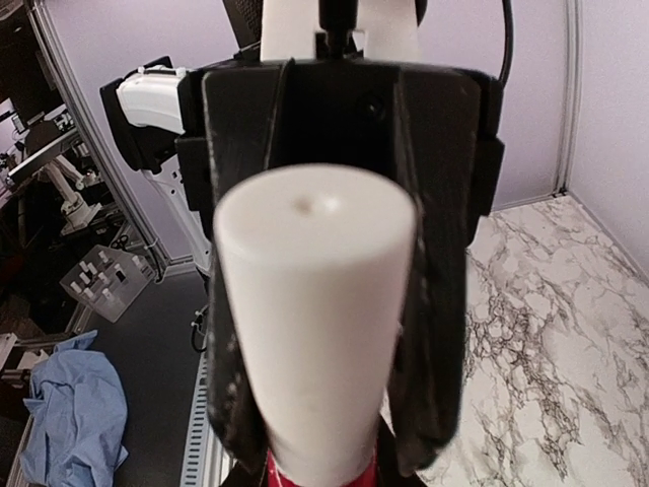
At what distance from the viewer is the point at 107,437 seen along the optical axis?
0.439m

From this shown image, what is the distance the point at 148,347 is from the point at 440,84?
2.341 ft

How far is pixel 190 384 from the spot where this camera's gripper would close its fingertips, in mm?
539

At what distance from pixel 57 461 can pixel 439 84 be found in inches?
29.15

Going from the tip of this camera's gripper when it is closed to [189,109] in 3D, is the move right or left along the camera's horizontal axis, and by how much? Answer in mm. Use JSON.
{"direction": "left", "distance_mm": 42}

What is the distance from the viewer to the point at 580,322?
0.445m

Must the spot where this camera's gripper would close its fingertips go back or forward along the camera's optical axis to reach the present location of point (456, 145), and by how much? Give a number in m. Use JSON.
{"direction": "back", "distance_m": 0.031}

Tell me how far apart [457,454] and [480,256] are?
1.227 feet

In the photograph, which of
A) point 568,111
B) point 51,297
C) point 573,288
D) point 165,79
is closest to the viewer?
point 165,79

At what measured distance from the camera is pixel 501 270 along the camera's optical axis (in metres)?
0.576

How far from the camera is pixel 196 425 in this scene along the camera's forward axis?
0.479 metres

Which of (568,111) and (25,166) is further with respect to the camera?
(25,166)

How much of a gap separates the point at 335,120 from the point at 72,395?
0.698m

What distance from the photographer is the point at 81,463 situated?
37.7cm

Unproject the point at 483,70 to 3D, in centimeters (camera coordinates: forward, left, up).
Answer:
(58.9, -33.4, 33.9)

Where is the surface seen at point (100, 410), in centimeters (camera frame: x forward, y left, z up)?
(48.1, 37.4, -29.5)

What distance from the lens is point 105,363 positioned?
0.587m

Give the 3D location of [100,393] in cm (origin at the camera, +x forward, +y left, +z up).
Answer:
(51.7, 39.4, -27.9)

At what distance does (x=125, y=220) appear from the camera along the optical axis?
44.06 inches

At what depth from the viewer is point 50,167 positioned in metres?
1.016

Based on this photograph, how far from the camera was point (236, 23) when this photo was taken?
174 mm

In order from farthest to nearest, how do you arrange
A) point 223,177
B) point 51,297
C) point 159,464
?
1. point 51,297
2. point 159,464
3. point 223,177

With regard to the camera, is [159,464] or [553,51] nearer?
[159,464]

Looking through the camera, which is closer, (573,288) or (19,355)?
(573,288)

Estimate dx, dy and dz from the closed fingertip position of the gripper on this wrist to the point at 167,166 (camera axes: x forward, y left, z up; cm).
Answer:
(32.0, 19.0, 14.5)

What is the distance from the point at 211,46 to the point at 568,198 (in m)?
0.829

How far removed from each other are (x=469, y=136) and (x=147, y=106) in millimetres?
337
